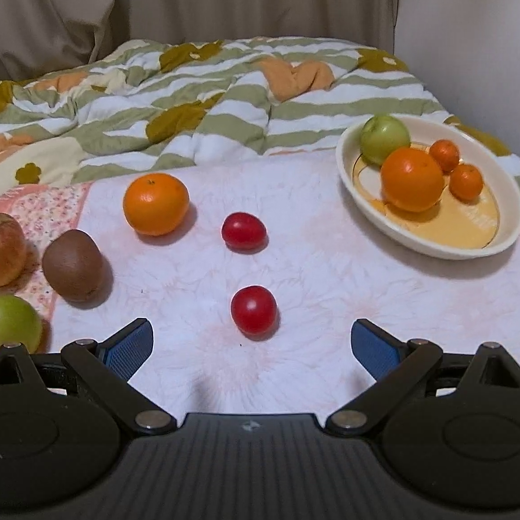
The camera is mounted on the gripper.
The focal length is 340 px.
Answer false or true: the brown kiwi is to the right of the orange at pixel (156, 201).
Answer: False
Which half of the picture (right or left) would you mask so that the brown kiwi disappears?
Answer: Left
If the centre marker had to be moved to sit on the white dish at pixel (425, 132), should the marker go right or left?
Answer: Right
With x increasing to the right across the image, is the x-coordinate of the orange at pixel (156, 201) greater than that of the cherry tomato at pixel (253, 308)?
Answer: No
